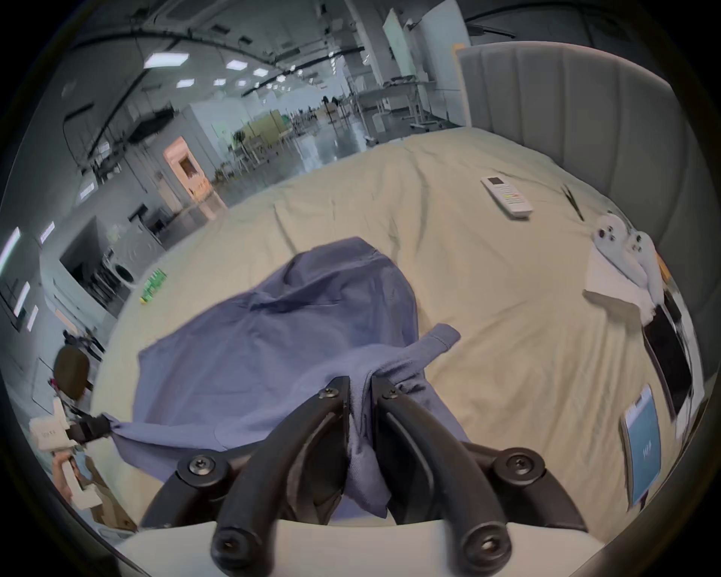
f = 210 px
Prompt: For this photo, is the spot at pixel (432, 186) or the spot at pixel (506, 229) closer to the camera?
Response: spot at pixel (506, 229)

Prompt: From the camera's point of view, how much farther is the spot at pixel (288, 236) than the spot at pixel (421, 334)? Report lengths in millimeters. Digits only.
Response: 188

Prompt: Check whether the spot at pixel (380, 193) lies at a greater depth than the spot at pixel (314, 342). (Y/N)
Response: Y

Prompt: If I drew a straight line from the spot at pixel (354, 210) to the spot at pixel (380, 193), how long would it be? Report lengths in millimeters. Digits only.
Response: 70

Prompt: Distance of the spot at pixel (354, 210) from the lens? Report lengths in millimeters. Digits only.
Response: 393

Prompt: I need the actual distance from the spot at pixel (288, 236) to the spot at pixel (432, 186), not the on-screen one. Report lengths in millimeters. Digits only.
Response: 306

Prompt: how far is the spot at pixel (421, 334) from the spot at pixel (506, 229) in real life
Report lengths in millimeters. Digits only.
Response: 214

